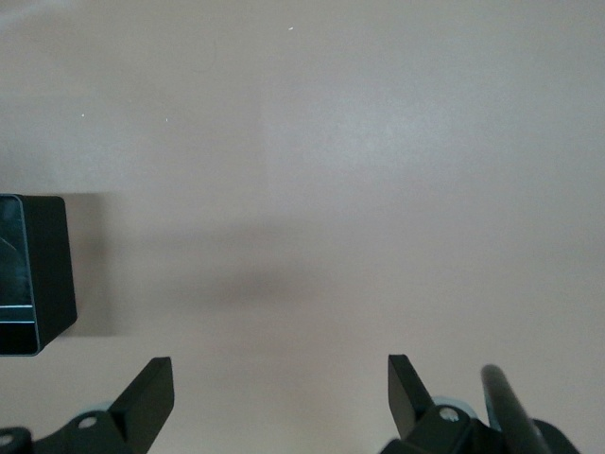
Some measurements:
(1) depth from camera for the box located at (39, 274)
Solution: 20.7 inches from the camera.
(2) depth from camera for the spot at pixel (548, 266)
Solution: 23.4 inches from the camera.
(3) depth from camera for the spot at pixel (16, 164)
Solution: 23.8 inches from the camera.
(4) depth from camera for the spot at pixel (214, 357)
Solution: 25.2 inches from the camera.
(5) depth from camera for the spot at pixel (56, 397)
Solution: 26.1 inches from the camera.
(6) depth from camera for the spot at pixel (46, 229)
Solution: 21.6 inches from the camera.
